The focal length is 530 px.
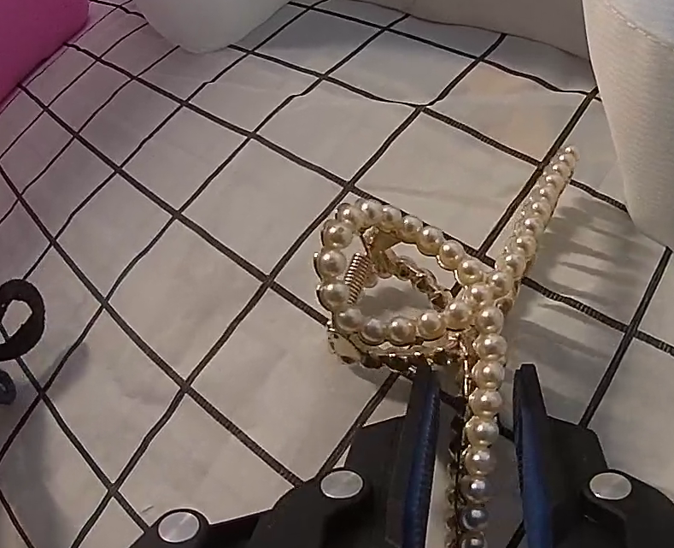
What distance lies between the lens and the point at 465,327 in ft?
0.374

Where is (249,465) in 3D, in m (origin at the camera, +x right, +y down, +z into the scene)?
(-0.026, 0.052, 0.138)

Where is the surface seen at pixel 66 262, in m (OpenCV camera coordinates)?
(-0.108, -0.004, 0.187)

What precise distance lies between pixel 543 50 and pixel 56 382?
227 millimetres

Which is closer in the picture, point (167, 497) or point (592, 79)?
point (167, 497)

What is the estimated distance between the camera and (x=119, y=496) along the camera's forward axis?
0.140 metres

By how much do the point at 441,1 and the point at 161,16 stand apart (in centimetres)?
13.7

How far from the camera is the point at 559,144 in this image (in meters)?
0.169

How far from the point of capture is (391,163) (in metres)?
0.177

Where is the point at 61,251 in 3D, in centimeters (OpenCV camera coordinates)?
(-11.2, -0.8, 19.0)

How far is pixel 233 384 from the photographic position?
150mm

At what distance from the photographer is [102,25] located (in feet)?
0.894

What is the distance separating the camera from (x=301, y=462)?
0.444 feet

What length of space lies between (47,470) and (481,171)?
0.179 m

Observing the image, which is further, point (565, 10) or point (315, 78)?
point (315, 78)

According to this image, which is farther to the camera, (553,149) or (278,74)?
(278,74)

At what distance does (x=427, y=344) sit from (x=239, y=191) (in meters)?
0.096

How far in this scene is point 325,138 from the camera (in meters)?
0.189

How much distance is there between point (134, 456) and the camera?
14.5 centimetres

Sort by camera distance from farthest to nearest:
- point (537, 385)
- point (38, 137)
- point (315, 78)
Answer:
point (38, 137)
point (315, 78)
point (537, 385)

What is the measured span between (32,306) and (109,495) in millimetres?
70

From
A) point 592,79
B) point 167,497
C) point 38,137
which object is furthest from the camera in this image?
point 38,137

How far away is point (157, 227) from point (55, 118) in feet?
0.375
